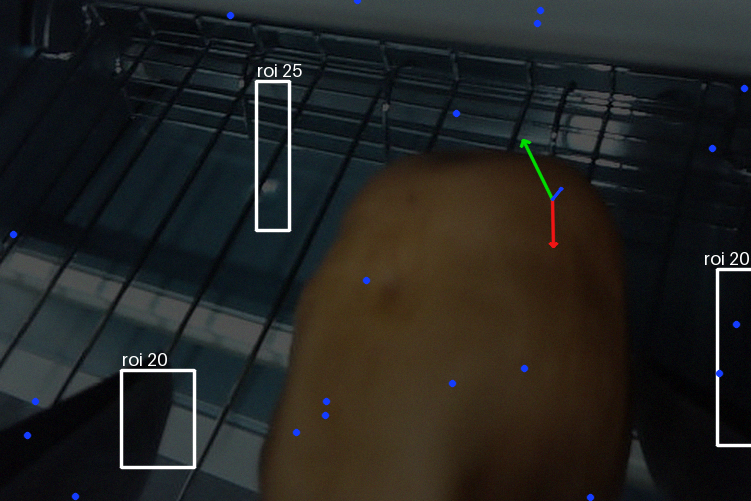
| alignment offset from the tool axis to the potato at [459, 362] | 0.3 in right, 1.0 in up |
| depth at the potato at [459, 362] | 3.5 in |
